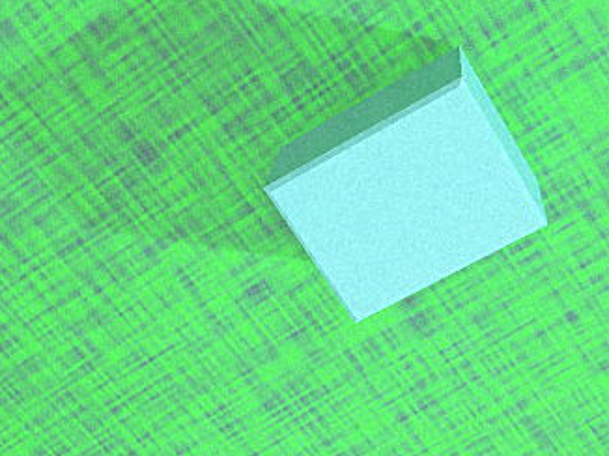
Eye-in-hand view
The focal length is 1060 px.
est. distance the block near 406,187 to the point at 574,176: 0.06 metres.
est. distance the point at 294,217 to the point at 538,116: 0.07 metres.
est. distance the point at 178,64 to the point at 240,169: 0.03 metres.
